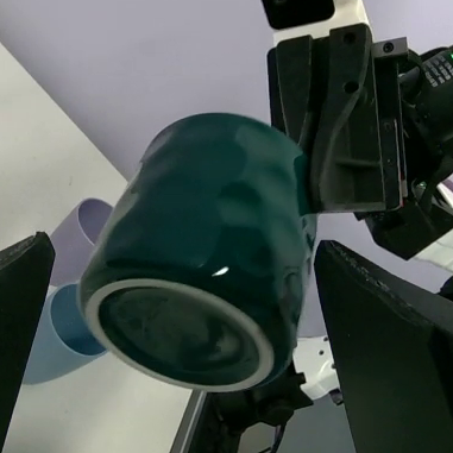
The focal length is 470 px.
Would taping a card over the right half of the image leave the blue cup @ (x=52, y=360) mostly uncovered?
Yes
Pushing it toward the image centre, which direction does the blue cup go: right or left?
Right
